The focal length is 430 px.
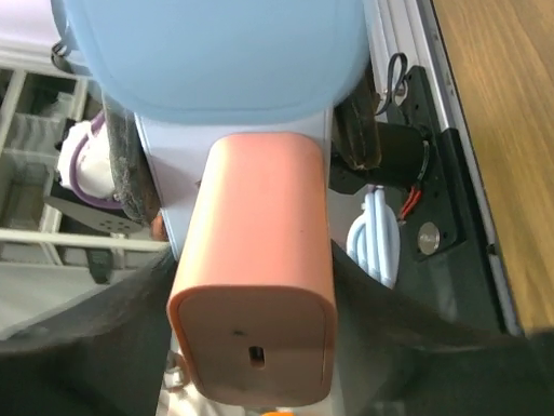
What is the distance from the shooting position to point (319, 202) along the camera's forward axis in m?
0.11

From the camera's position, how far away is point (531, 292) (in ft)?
0.96

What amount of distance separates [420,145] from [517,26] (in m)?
0.12

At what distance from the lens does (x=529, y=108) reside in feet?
1.00

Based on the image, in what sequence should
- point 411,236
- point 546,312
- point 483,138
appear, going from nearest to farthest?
point 546,312 → point 483,138 → point 411,236

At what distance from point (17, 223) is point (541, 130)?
1.85 m

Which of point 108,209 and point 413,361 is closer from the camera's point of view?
point 413,361

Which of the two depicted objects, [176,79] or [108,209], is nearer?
[176,79]

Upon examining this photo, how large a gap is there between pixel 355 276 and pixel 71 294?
6.194 feet

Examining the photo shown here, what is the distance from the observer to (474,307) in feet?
1.11

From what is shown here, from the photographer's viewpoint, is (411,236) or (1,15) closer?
(411,236)

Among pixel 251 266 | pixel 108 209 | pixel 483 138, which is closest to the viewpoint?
pixel 251 266

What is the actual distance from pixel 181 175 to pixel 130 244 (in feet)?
5.35

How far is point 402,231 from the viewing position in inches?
17.33

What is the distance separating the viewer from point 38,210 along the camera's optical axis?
1709 mm

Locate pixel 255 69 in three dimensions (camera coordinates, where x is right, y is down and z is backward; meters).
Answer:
(-0.005, -0.033, -0.100)

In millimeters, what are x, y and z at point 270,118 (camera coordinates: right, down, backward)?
(-2, -24, -113)

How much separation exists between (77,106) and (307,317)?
190.9cm

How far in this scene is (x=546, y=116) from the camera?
0.953ft

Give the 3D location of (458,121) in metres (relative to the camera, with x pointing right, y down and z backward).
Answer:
(0.163, -0.078, -0.383)

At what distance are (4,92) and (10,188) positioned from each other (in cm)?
42.1

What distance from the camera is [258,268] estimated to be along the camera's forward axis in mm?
90

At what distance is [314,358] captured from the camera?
0.338 ft
